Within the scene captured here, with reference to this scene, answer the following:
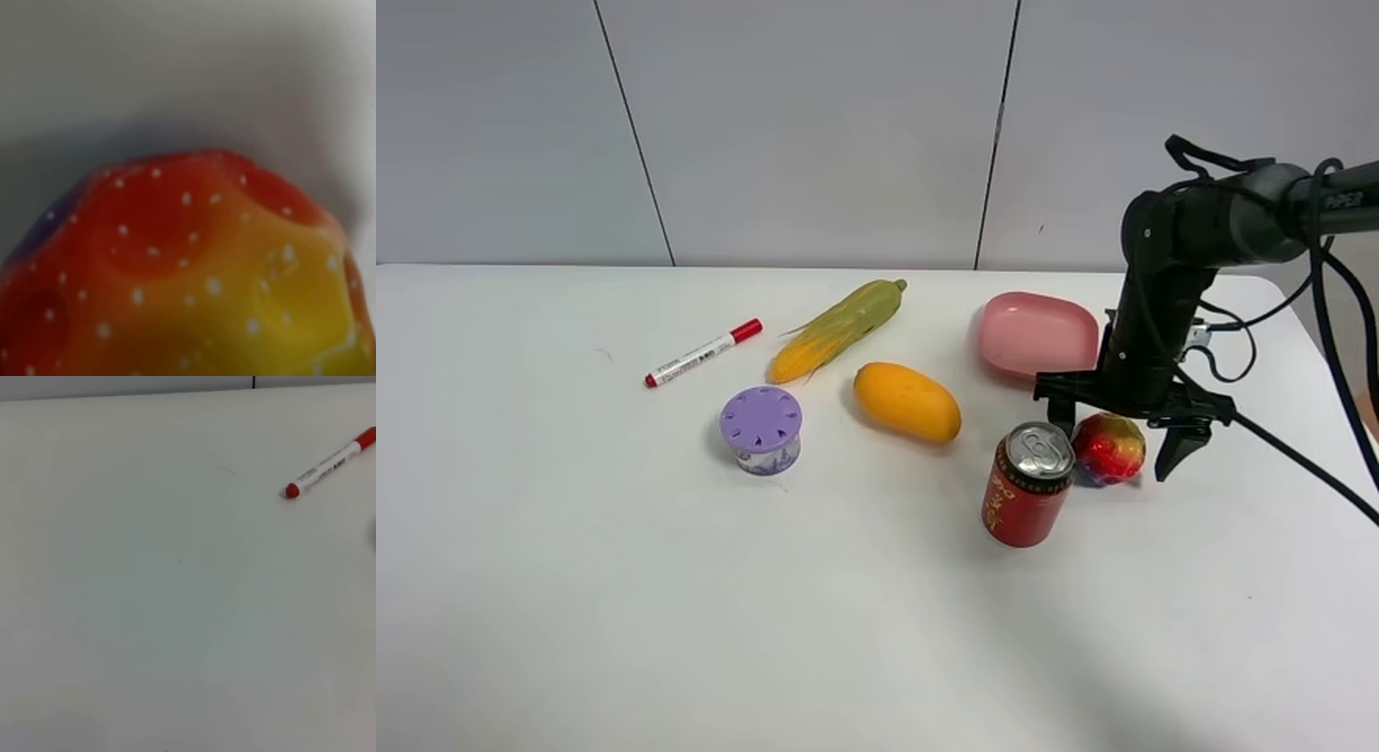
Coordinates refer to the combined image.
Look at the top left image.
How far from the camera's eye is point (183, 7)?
0.099m

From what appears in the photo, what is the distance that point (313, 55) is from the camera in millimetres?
106

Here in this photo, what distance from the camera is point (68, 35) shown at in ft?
0.331

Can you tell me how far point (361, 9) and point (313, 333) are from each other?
0.061m

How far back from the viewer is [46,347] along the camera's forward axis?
0.225 feet

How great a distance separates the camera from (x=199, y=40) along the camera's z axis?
103 millimetres

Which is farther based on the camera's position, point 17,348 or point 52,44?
point 52,44

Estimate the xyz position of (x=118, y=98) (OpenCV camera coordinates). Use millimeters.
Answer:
(-13, -17, 108)

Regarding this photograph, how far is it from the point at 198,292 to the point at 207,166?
0.019m

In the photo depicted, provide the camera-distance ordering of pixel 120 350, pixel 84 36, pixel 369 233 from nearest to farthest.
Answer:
pixel 120 350, pixel 84 36, pixel 369 233

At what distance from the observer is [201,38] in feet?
0.336

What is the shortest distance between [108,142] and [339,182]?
0.167 ft

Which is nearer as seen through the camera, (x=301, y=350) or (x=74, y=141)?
(x=301, y=350)

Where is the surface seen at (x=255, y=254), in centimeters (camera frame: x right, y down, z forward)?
(0.9, 0.8, 7.0)

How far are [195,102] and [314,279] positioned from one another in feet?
0.161

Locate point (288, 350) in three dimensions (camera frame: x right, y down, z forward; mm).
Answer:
(12, 20, 68)

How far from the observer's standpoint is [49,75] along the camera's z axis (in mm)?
105

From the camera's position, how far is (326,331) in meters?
0.072

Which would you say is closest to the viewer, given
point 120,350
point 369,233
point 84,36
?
point 120,350

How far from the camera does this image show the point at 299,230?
74 millimetres

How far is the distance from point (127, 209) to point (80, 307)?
0.014 metres
